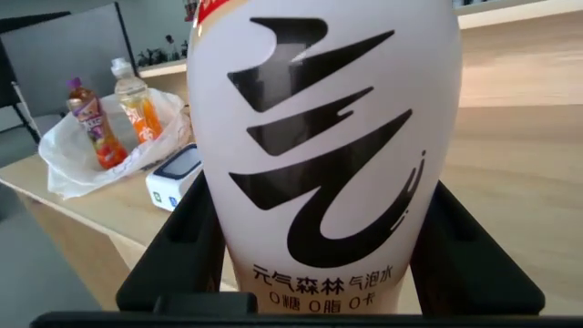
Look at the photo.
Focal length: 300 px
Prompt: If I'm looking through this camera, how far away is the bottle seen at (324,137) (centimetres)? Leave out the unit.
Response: 6.0

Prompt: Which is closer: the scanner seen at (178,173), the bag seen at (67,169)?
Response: scanner

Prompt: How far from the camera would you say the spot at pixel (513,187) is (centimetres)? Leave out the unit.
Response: 33.2

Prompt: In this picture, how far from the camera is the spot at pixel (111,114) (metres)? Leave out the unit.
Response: 0.773

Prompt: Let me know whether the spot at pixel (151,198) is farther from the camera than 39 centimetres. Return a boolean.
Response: true

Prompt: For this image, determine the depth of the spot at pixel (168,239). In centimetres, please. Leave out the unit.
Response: 8.0

